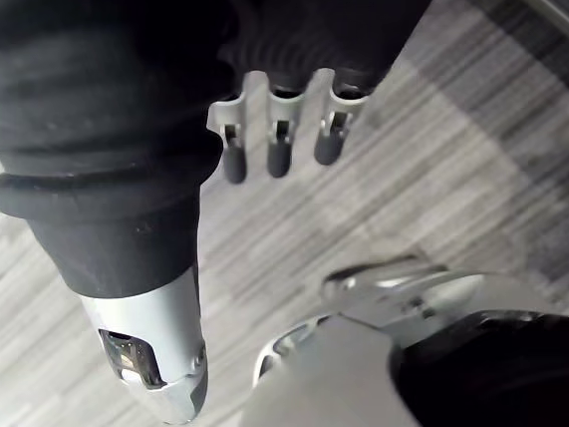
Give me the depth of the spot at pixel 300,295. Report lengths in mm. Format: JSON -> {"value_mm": 587}
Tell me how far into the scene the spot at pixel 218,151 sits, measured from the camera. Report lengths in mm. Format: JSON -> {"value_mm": 70}
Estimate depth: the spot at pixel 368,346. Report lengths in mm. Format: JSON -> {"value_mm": 191}
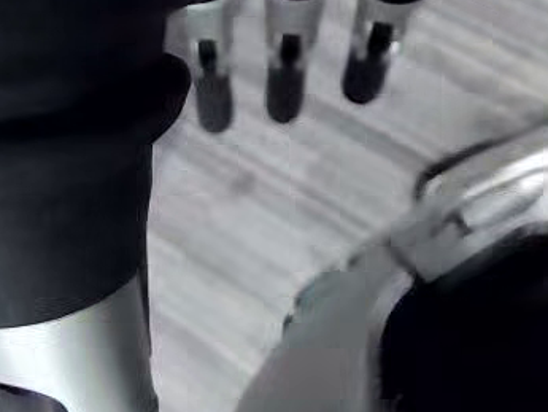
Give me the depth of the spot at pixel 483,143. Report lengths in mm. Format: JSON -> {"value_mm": 512}
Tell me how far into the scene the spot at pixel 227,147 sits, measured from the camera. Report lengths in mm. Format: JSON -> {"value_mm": 588}
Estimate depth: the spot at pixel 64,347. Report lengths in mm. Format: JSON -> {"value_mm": 69}
